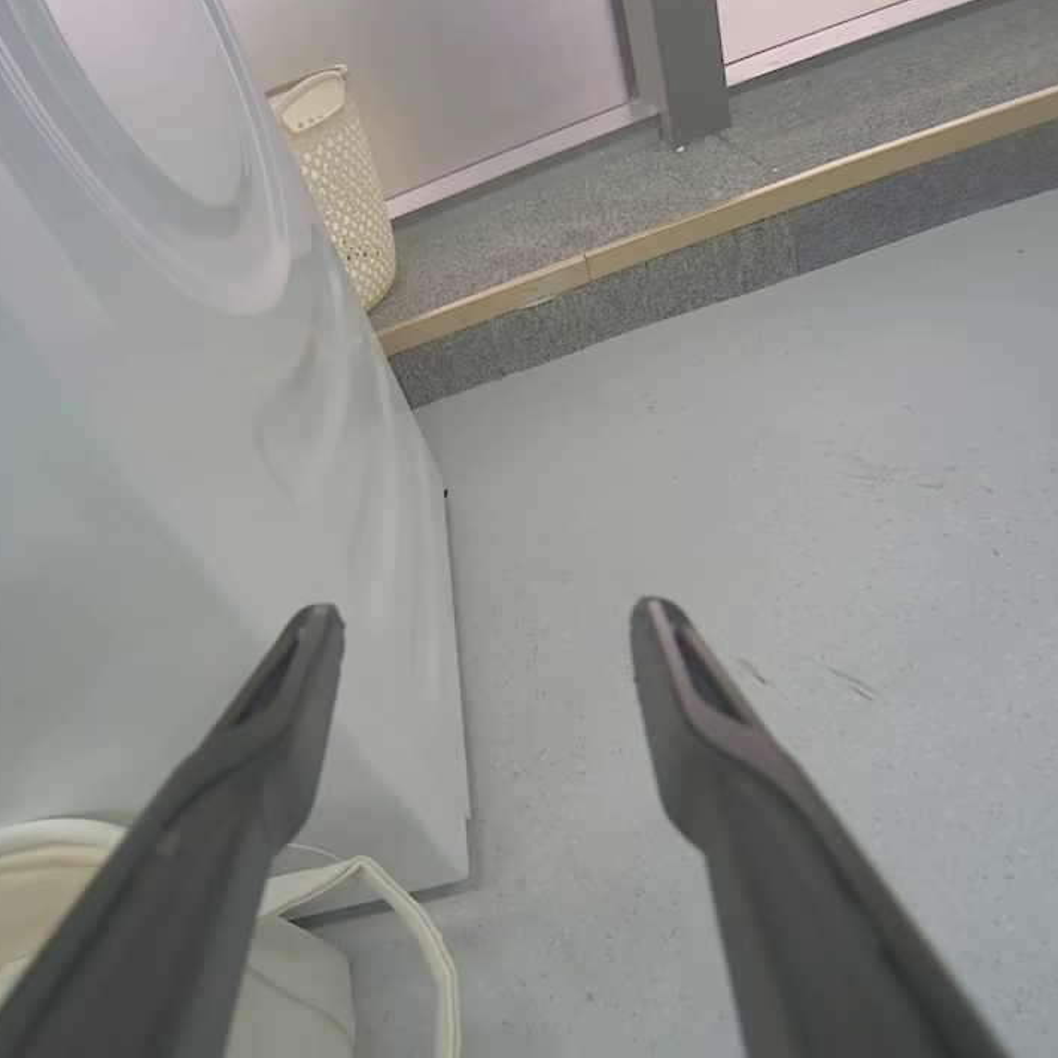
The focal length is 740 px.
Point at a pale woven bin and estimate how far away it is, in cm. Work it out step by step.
Position in the image: (315, 106)
Opposite edges: (304, 77), (394, 277)
Apparent span = √((394 - 304)² + (277 - 77)²) = 219 px
True span ≈ 23.8 cm
Distance = focal length · true span / apparent span = 740 · 23.8 / 219 = 80.4 cm
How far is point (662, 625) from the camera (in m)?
0.106
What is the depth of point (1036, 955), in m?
0.351
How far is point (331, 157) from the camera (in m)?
0.796
